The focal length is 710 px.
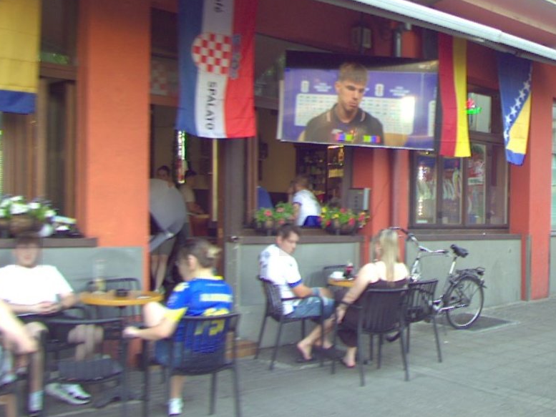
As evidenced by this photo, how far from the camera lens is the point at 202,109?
6847 mm

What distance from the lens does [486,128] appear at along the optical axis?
10.1 metres

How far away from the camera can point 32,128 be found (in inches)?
254

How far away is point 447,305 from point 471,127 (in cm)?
288

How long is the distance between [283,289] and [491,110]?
231 inches

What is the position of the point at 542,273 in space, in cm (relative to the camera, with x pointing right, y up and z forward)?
(402, -95, 1036)

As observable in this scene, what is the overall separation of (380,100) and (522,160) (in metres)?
2.93

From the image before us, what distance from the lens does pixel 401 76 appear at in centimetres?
768

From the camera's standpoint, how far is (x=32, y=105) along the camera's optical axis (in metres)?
5.91

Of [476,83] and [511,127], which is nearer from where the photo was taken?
[511,127]

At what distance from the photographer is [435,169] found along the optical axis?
9453mm

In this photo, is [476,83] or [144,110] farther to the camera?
[476,83]

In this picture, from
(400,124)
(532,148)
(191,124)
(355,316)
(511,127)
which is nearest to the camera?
(355,316)

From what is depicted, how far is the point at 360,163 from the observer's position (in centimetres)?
843

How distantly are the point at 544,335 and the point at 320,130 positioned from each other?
336 cm

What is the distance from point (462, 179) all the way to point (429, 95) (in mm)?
2492

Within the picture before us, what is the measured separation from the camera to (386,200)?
8305mm

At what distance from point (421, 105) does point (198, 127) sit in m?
2.49

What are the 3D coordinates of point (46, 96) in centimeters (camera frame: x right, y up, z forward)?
(-211, 99, 695)

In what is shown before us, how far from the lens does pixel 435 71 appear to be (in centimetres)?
847

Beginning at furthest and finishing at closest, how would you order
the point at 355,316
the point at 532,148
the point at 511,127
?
the point at 532,148, the point at 511,127, the point at 355,316

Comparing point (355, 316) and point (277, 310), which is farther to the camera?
point (277, 310)

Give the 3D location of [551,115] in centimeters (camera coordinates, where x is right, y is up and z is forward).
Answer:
(475, 156, 1187)
